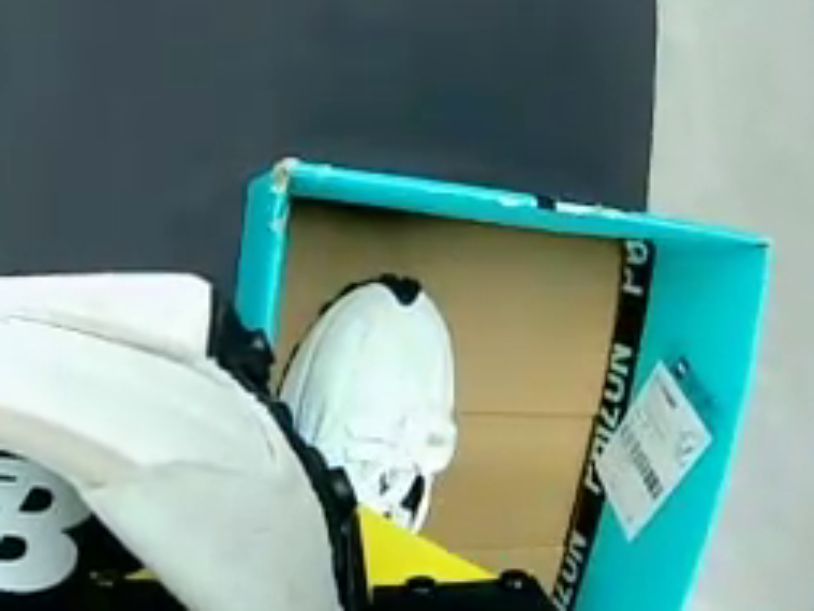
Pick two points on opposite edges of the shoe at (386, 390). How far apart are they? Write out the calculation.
Real size ≈ 11.3 cm
Edges: (319, 316), (448, 458)
Size in pixels = √((448 − 319)² + (458 − 316)²) = 192 px
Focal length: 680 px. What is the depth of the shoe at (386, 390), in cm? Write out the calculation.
Depth = focal length × real size ÷ size in pixels = 680 × 11.3 ÷ 192 = 40.0 cm
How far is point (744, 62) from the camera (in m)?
1.387
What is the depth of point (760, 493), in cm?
151.1
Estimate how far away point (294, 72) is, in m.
0.428
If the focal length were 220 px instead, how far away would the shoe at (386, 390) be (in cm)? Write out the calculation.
Depth = focal length × real size ÷ size in pixels = 220 × 11.3 ÷ 192 = 12.9 cm
